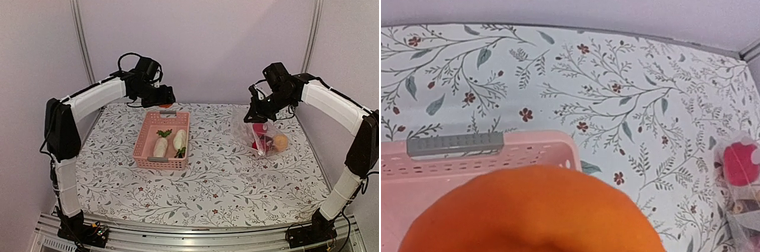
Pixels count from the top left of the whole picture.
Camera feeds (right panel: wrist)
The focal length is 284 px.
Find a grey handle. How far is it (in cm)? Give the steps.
Location: (456, 145)
Edges: (407, 148), (503, 141)
Span in pixels = sqrt((503 - 407)^2 + (148 - 141)^2) = 96 px
Actual span: about 7.9 cm
Distance from the camera = focal length * actual span / span in pixels = 284 * 7.9 / 96 = 23.4 cm
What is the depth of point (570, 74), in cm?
37.6
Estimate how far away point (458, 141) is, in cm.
22.2
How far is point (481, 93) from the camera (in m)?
0.332
